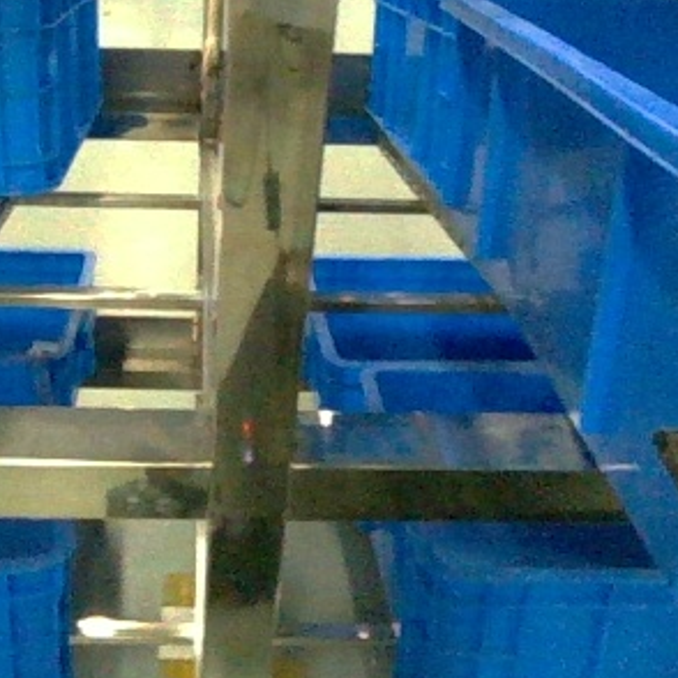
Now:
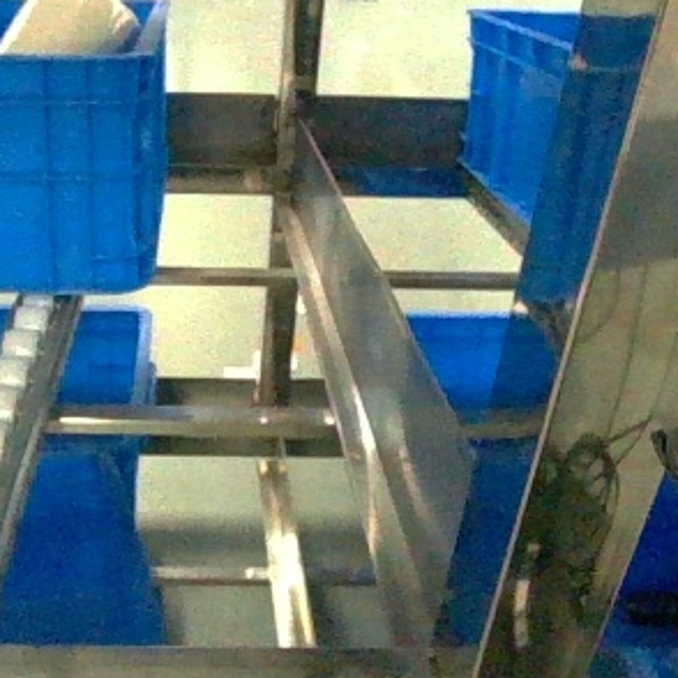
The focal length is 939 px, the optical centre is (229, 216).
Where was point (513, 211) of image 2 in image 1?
[398, 145]
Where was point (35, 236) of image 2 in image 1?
out of view
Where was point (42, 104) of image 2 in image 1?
out of view
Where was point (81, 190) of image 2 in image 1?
out of view
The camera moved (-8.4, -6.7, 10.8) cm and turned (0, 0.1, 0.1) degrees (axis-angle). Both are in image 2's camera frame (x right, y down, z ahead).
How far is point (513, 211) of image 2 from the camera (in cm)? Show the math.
Match in image 1: (398, 145)
Lens distortion: small
Corrected for the turn = (398, 145) rotated by (0, -0.1, -0.1) degrees = (396, 145)
Shift in x = 396 - 513 = -117 px
Pixels from centre = 396 - 229 = 167 px
Depth = (focal length * move right - pixels from centre * move ahead) / shift = (939 * (-8.4) - 167 * 10.8) / (-117) = (-7887.6 - 1803.6) / (-117) = -9691.2 / (-117) = 82.8 cm
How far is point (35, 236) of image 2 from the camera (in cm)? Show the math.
Match in image 1: out of view, so can't triangulate
Depth by eye ~ 60.9 cm
